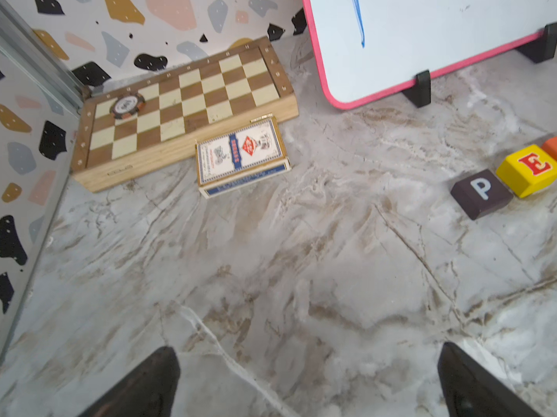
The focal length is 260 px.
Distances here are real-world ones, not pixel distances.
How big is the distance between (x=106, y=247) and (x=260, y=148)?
0.563 ft

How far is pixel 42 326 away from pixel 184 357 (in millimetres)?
138

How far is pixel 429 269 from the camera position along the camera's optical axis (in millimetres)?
185

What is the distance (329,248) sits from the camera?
8.37 inches

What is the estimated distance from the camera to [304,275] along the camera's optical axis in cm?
20.7

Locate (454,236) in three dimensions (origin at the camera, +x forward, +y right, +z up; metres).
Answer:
(0.191, 0.140, -0.021)

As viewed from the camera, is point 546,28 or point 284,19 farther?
point 284,19

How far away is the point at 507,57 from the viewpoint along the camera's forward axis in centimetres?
26.2

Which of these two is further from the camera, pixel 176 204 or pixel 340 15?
pixel 176 204

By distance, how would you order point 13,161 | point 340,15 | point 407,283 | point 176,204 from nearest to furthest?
point 407,283, point 340,15, point 176,204, point 13,161

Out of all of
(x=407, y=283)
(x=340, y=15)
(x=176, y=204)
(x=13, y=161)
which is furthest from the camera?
(x=13, y=161)

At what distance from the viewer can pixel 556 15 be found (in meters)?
0.232

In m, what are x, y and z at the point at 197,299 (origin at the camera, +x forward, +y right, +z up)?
(0.222, -0.064, -0.070)

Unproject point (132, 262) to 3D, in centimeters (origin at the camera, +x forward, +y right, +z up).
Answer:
(25.6, -13.0, -4.6)

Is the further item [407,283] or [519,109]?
[519,109]

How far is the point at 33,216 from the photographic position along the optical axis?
14.70 inches

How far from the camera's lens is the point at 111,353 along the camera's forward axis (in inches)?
8.63

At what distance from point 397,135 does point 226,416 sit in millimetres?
259

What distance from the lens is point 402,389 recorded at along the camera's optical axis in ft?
0.514

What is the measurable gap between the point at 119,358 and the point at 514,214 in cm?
32.5

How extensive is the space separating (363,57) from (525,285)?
21.7 cm

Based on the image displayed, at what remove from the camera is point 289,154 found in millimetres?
272

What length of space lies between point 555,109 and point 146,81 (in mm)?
444
